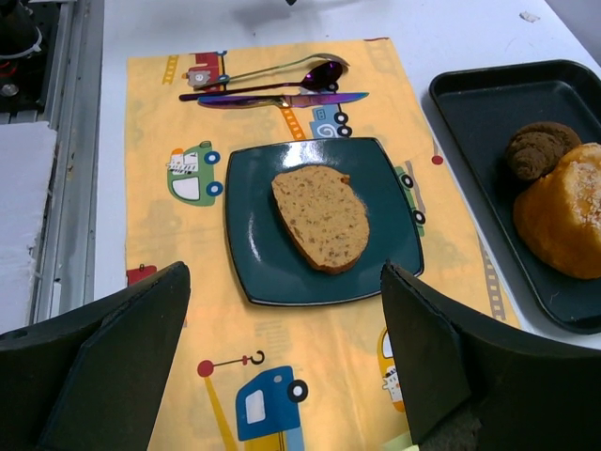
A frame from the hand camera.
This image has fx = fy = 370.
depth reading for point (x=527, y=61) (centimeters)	53.1
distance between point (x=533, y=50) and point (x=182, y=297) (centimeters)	63.6
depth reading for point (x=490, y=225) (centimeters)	39.7
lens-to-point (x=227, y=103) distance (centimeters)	45.8
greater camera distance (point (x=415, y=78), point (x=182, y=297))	point (x=415, y=78)
